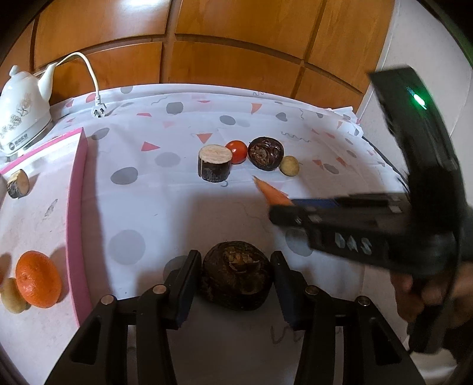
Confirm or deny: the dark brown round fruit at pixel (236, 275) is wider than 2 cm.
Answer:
Yes.
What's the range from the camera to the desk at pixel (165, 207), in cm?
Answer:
It's roughly 15.0 cm from the lens.
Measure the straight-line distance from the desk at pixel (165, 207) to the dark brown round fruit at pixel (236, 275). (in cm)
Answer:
My estimate is 8.9 cm.
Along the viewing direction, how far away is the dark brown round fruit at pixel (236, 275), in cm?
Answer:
It's 9.7 cm away.
